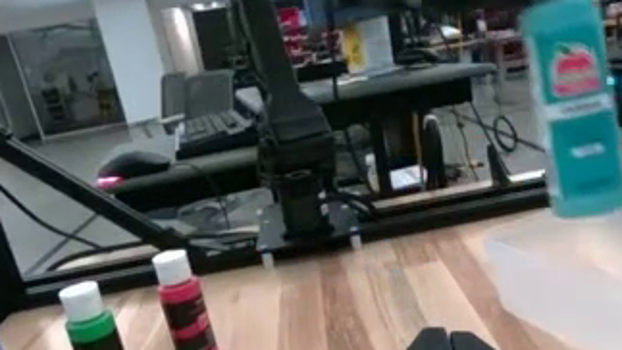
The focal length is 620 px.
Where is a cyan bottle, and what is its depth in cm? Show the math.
Pixel: (559, 24)
Opposite edges: (536, 109), (612, 96)
Span in the image = √((612 - 536)² + (109 - 96)²) = 77 px
Physical span ≈ 4.6 cm
Distance from the camera = focal length · physical span / span in the image = 620 · 4.6 / 77 = 37.0 cm
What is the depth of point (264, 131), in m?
0.71
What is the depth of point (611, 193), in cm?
39.5
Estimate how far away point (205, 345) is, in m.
0.53
